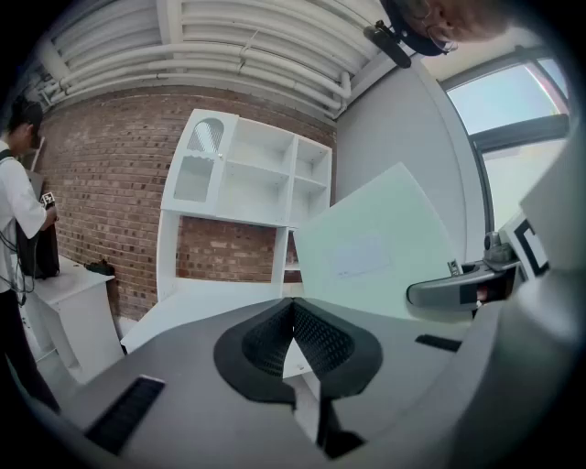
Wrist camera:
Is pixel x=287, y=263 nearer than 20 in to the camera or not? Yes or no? no
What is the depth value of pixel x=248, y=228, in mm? I'd estimate 1038 mm.
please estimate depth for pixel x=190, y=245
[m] Close to 0.871 m.
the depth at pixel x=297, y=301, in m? Roughly 0.096 m.
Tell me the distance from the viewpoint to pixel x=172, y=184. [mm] 565 mm, roughly.
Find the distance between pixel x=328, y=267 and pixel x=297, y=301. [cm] Around 13.0 cm.
